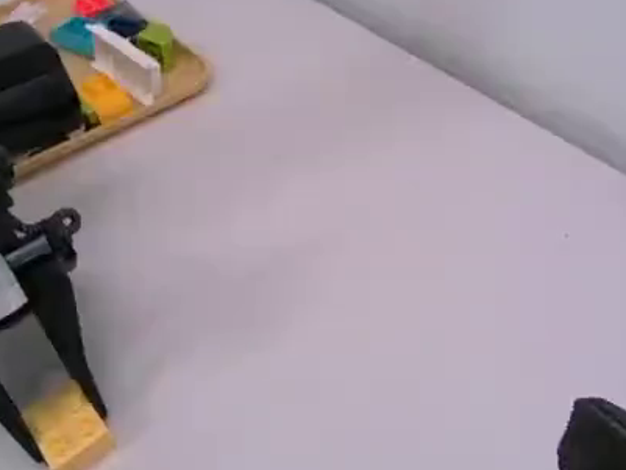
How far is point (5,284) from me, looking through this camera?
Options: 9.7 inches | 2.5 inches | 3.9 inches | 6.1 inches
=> 9.7 inches
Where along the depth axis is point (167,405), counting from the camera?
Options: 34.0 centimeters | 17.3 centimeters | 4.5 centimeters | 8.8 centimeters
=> 34.0 centimeters
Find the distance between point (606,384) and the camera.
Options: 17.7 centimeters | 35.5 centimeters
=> 35.5 centimeters
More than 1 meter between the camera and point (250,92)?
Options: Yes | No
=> No
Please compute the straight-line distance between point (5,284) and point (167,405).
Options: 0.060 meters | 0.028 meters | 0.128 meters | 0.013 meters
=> 0.128 meters
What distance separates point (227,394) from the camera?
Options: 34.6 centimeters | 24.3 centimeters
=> 34.6 centimeters
